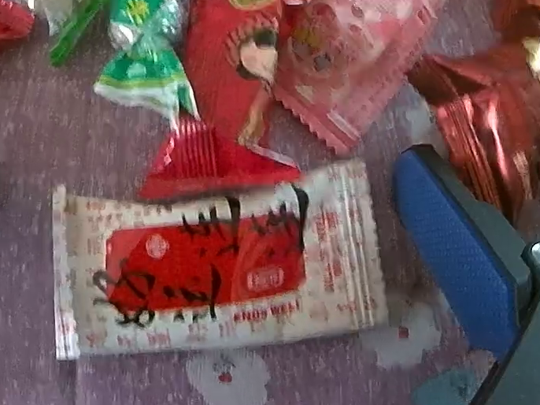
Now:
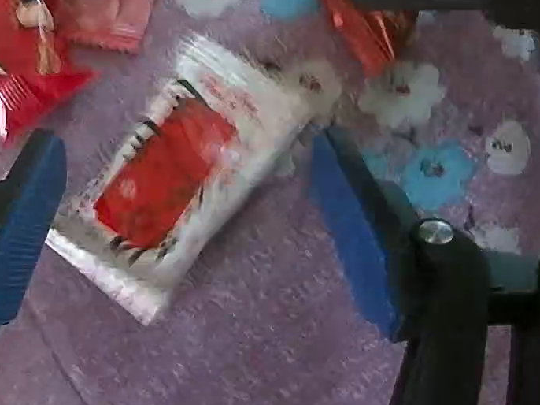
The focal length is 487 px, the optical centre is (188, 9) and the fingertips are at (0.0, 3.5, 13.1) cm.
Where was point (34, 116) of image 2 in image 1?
[199, 177]
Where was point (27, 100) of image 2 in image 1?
[204, 158]
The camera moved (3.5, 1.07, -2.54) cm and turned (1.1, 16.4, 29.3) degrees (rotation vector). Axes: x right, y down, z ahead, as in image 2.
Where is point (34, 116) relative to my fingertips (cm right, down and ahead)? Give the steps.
Match in image 1: (199, 177)
Lens distortion: too large to triangulate
Depth by eye ≈ 12.6 cm
Right of the camera ≈ -4.2 cm
Down from the camera ≈ 2.9 cm
Offset = (right, down, depth) − fingertips = (-4.2, 2.9, 12.6) − (0.0, 3.5, 13.1) = (-4.2, -0.6, -0.5) cm
Between the fingers? maybe
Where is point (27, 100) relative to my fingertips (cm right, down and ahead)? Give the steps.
Match in image 1: (204, 158)
Lens distortion: too large to triangulate
Depth by eye ≈ 12.5 cm
Right of the camera ≈ -4.3 cm
Down from the camera ≈ 2.4 cm
Offset = (right, down, depth) − fingertips = (-4.3, 2.4, 12.5) − (0.0, 3.5, 13.1) = (-4.3, -1.1, -0.6) cm
Between the fingers? maybe
